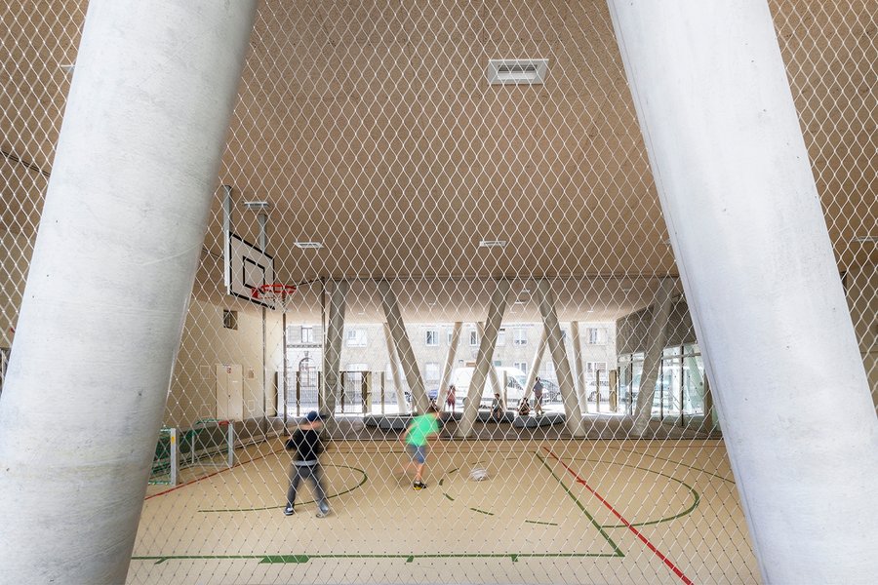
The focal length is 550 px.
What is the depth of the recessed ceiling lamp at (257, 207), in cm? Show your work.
Endpoints: (245, 207), (271, 206)
Real span ≈ 29.7 cm
Span in pixels = √((271 − 245)² + (207 − 206)²) = 26 px
Distance = focal length × real span ÷ span in pixels = 550 × 29.7 ÷ 26 = 628.3 cm
